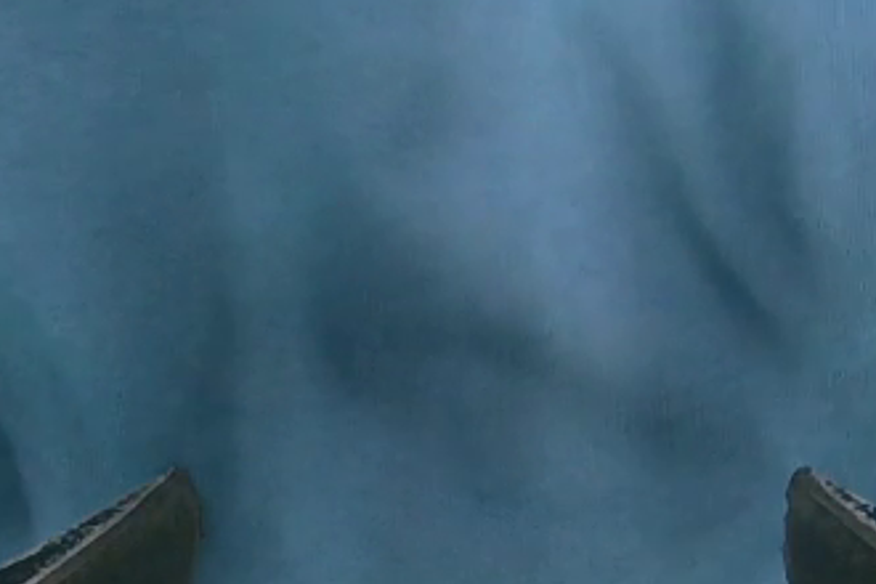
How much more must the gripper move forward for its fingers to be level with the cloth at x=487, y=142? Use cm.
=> 3.4 centimetres
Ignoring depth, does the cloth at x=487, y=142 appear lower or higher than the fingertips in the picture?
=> higher
